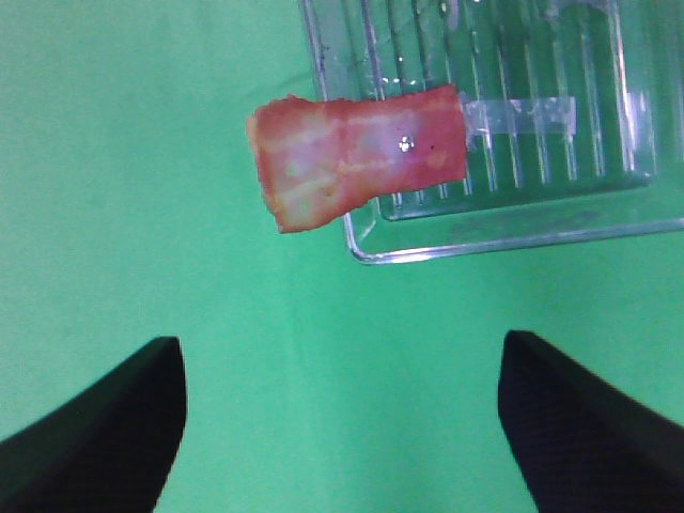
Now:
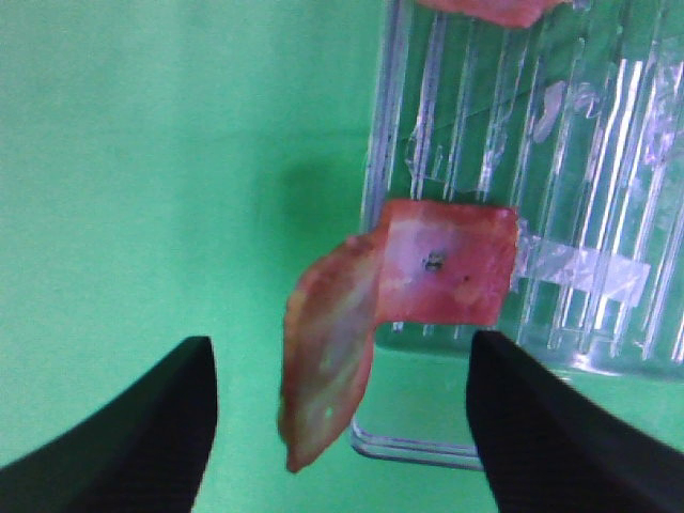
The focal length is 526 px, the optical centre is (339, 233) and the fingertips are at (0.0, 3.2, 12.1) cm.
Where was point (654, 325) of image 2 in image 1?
[599, 146]
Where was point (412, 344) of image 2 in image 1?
[411, 211]
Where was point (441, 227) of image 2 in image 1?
[404, 115]
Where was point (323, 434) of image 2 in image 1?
[304, 218]
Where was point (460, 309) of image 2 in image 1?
[435, 171]
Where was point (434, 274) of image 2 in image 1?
[409, 151]
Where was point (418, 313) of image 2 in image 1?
[406, 183]
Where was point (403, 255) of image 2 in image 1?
[382, 143]
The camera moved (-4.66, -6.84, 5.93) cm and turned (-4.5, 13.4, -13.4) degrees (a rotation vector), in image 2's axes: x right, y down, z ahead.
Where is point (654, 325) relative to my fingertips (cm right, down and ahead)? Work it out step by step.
Same point in image 1: (599, 146)
Lens distortion: small
Without the rotation = (599, 146) rotated by (4.5, -13.4, 13.4) degrees = (479, 157)
Disparity in x = 479 - 654 = -175 px
Pixels from centre = 479 - 339 = 140 px
Depth = (focal length * move right - pixels from centre * move ahead) / disparity = (526 * (-4.66) - 140 * 5.93) / (-175) = (-2451.16 - 830.2) / (-175) = -3281.36 / (-175) = 18.8 cm
Right of the camera: about 11.1 cm
Down from the camera: about 3.2 cm
From the fingertips = (right, down, depth) - fingertips = (11.1, 3.2, 18.8) - (0.0, 3.2, 12.1) = (11.1, 0.0, 6.7) cm
Between the fingers? no
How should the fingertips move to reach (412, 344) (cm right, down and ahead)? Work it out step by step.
Same point in image 1: (411, 211)
Lens distortion: small
Without the rotation = (411, 211) rotated by (4.5, -13.4, 13.4) degrees = (296, 173)
Disparity in y = 173 - 344 = -171 px
Pixels from centre = 173 - 233 = -60 px
Depth = (focal length * move down - pixels from centre * move ahead) / disparity = (526 * (-6.84) - (-60) * 5.93) / (-171) = (-3597.84 - (-355.8)) / (-171) = -3242.04 / (-171) = 19.0 cm
Right of the camera = (x - centre x) * depth / focal length = (412 - 339) * 19.0 / 526 = 2.6 cm
Down from the camera = (y - centre y) * depth / focal length = (344 - 233) * 19.0 / 526 = 4.0 cm
From the fingertips = (right, down, depth) - fingertips = (2.6, 4.0, 19.0) - (0.0, 3.2, 12.1) = (2.6, 0.8, 6.9) cm
Between the fingers? no
